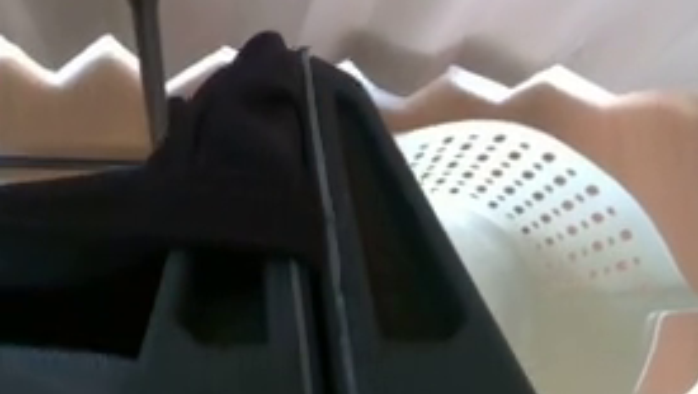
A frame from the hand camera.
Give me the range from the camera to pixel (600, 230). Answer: Along the camera's viewing axis, pixel (600, 230) is 45.8 in out.
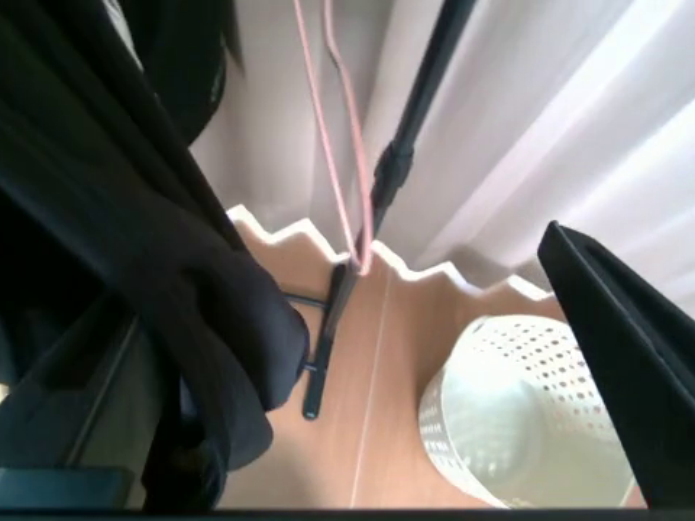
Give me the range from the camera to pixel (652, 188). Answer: Along the camera's viewing axis, pixel (652, 188) is 29.7 in out.
